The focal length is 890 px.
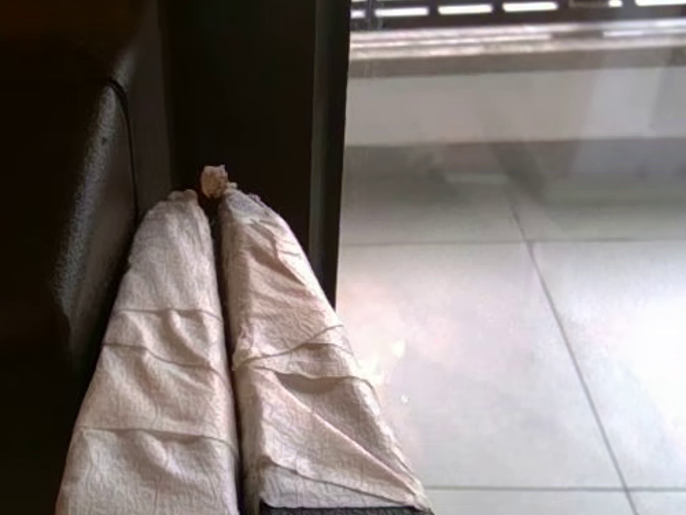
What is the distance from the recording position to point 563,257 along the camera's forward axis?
1793 millimetres

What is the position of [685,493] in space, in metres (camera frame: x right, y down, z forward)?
(0.478, 0.341, 1.420)

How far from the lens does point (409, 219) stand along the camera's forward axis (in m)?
1.853

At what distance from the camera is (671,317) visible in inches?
66.82

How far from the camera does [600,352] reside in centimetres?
162.3

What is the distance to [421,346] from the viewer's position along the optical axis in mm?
1604

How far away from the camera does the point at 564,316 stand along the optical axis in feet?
5.526

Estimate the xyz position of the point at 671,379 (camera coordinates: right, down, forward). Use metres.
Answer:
(0.515, 0.199, 1.597)

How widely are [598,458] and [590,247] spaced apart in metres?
0.487

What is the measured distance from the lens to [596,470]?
143.8 centimetres

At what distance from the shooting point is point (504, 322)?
166.2 centimetres

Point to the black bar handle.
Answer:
[74, 234]

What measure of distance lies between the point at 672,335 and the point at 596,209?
1.057 feet
